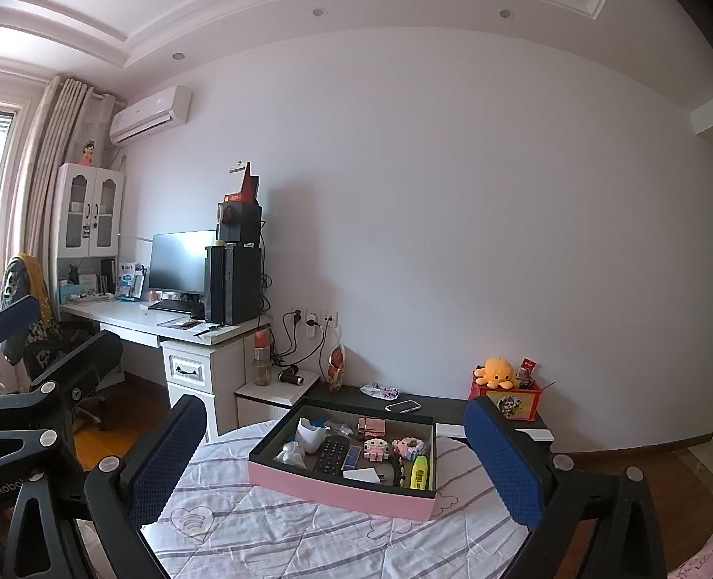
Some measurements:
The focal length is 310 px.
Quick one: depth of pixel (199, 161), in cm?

170.6 centimetres.

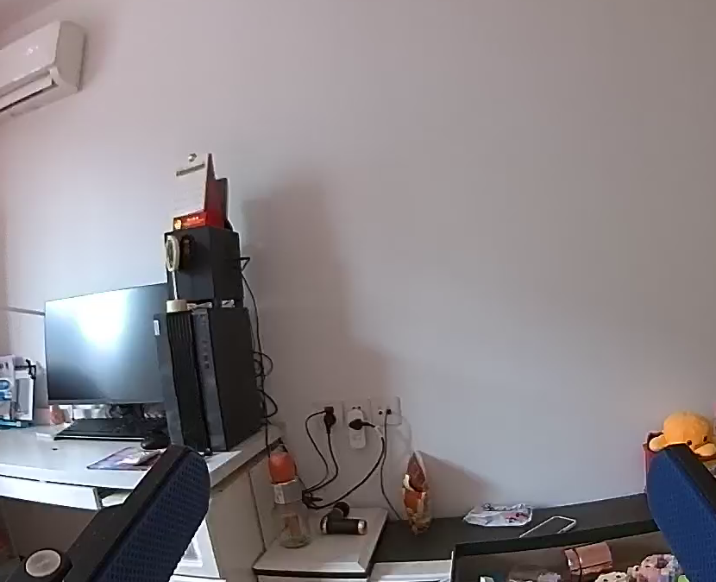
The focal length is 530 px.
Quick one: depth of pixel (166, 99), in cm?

175.0 centimetres.

